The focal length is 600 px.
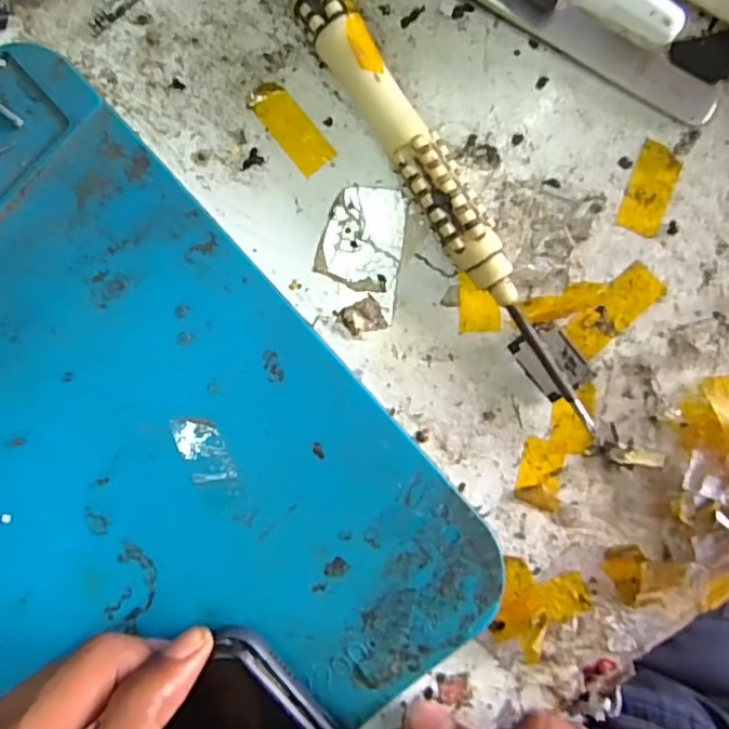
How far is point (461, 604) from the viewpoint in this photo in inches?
6.29

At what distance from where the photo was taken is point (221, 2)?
0.478 ft

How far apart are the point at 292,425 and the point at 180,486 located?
0.036 meters

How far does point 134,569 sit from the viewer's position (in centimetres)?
16.9

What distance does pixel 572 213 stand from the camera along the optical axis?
14.6cm

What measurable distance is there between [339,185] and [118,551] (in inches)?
4.56

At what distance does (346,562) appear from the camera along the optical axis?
0.532ft

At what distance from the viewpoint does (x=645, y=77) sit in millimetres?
138

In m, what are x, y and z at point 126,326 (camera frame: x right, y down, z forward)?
(-0.064, -0.011, 0.160)

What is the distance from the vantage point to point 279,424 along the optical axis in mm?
159

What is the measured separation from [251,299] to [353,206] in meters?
0.036

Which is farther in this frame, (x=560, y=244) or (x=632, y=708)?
(x=632, y=708)

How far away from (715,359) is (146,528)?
0.152m

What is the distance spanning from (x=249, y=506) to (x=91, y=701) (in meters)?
0.054

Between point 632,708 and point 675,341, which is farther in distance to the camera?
point 632,708

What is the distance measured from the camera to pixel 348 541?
0.161 metres

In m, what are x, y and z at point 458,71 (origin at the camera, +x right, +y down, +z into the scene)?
(0.023, -0.073, 0.144)

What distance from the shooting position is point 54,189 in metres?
0.155

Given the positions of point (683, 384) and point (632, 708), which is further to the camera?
point (632, 708)

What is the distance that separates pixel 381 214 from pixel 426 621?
0.342 feet

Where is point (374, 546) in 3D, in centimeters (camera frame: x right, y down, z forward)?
(0.2, 4.6, 16.1)
